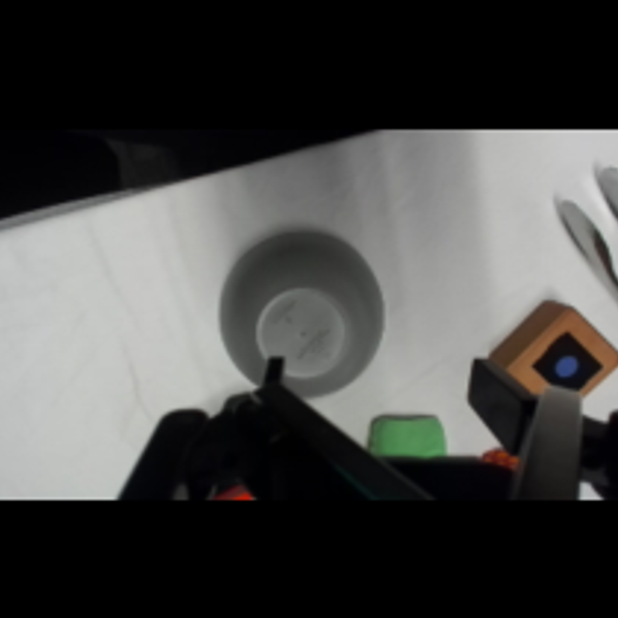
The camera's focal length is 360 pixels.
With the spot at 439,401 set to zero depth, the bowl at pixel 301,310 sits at -0.092 m.
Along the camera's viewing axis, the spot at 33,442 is 0.398 m out.
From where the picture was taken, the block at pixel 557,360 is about 0.359 m away.
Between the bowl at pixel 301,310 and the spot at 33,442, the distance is 0.351 m.
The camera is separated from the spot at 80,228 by 0.353 m.
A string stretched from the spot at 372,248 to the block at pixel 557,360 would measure 0.219 m.
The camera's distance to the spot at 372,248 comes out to 0.368 m.
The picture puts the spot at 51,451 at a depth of 0.401 m.
